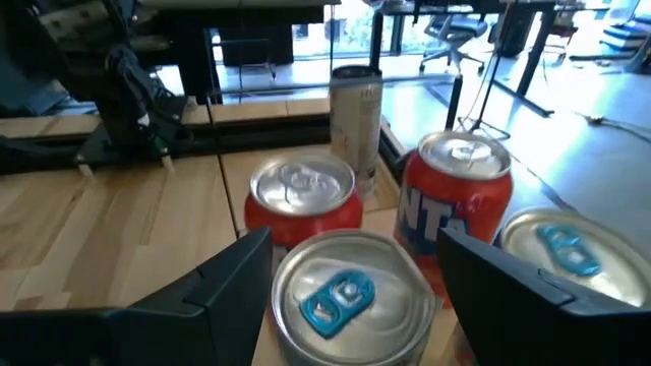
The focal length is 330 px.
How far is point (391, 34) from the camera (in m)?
3.354
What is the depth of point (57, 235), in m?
0.364
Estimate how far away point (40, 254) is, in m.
0.343
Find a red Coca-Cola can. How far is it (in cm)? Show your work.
Pixel: (303, 201)
Edges: (247, 228), (353, 173)
Apparent size = √((353 - 247)² + (228 - 173)²) = 119 px
Actual size ≈ 6.2 cm
Depth = focal length × actual size / apparent size = 330 × 6.2 / 119 = 17.2 cm
